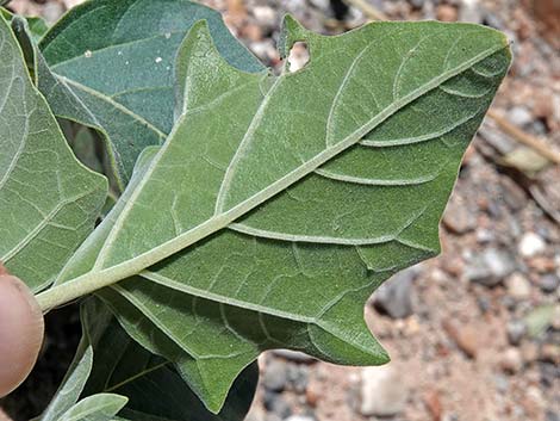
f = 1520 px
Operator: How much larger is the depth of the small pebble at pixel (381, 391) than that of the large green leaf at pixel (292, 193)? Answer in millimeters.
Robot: 220 mm
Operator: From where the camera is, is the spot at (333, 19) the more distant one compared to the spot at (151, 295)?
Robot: yes
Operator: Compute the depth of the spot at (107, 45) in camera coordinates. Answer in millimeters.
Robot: 497 mm
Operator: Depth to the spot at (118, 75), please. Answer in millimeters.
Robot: 491 mm
